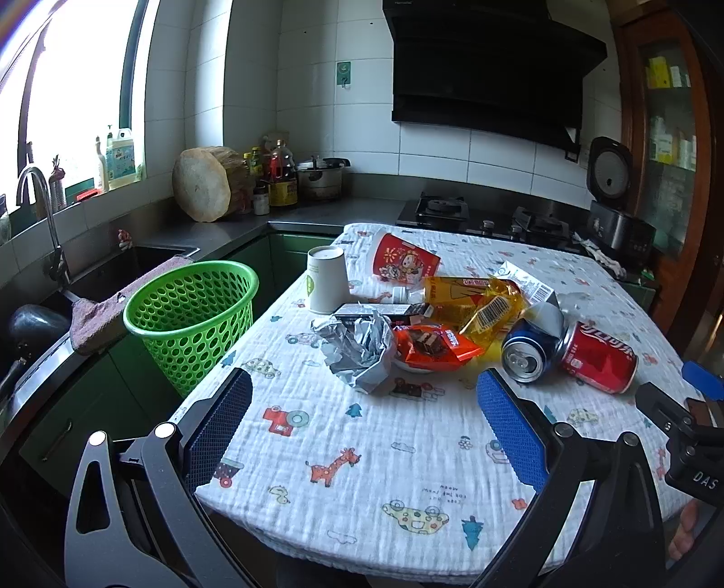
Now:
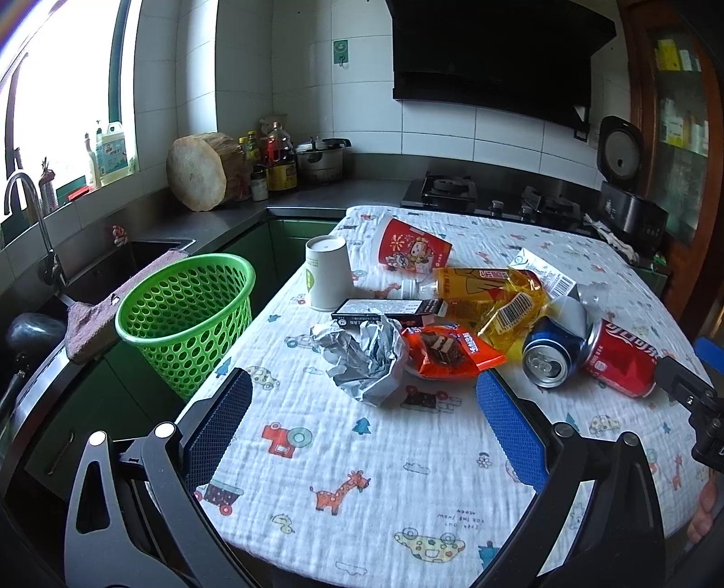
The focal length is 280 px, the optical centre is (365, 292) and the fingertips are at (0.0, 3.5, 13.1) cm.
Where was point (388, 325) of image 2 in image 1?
[379, 320]
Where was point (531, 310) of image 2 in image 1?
[508, 311]
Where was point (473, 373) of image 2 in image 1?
[455, 363]
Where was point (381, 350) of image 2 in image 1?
[373, 342]
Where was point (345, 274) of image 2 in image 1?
[342, 282]
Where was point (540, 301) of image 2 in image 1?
[517, 304]
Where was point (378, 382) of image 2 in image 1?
[369, 369]
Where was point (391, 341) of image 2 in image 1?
[381, 333]
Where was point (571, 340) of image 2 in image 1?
[547, 339]
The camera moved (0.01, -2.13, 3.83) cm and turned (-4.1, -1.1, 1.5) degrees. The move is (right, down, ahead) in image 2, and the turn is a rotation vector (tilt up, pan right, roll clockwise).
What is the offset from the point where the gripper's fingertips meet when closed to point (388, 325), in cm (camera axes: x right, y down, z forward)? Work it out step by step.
Match in image 1: (379, 320)
Lens distortion: small
Without the rotation = (379, 320) rotated by (4.1, 1.1, -1.5) degrees = (385, 299)
Disparity in y = 299 - 325 = -26 px
Pixels from centre = 299 - 292 = 7 px
Depth = (focal length * move down - pixels from centre * move ahead) / disparity = (280 * (-2.13) - 7 * 3.83) / (-26) = (-596.4 - 26.81) / (-26) = -623.21 / (-26) = 24.0 cm
Right of the camera = (x - centre x) * depth / focal length = (388 - 365) * 24.0 / 280 = 2.0 cm
Down from the camera = (y - centre y) * depth / focal length = (325 - 292) * 24.0 / 280 = 2.8 cm
Offset = (right, down, depth) - fingertips = (2.0, 2.8, 24.0) - (0.0, 3.5, 13.1) = (2.0, -0.7, 10.9) cm
Would the fingertips close on that exact spot? no
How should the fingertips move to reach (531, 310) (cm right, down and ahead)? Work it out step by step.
Match in image 1: (508, 311)
Lens distortion: noticeable, but triangulation still works here
Without the rotation = (508, 311) rotated by (4.1, 1.1, -1.5) degrees = (515, 287)
Disparity in y = 287 - 310 = -23 px
Pixels from centre = 287 - 292 = -5 px
Depth = (focal length * move down - pixels from centre * move ahead) / disparity = (280 * (-2.13) - (-5) * 3.83) / (-23) = (-596.4 - (-19.15)) / (-23) = -577.25 / (-23) = 25.1 cm
Right of the camera ~ 17.1 cm
Down from the camera ~ 1.8 cm
Offset = (right, down, depth) - fingertips = (17.1, 1.8, 25.1) - (0.0, 3.5, 13.1) = (17.1, -1.7, 12.0) cm
Would the fingertips close on that exact spot? no
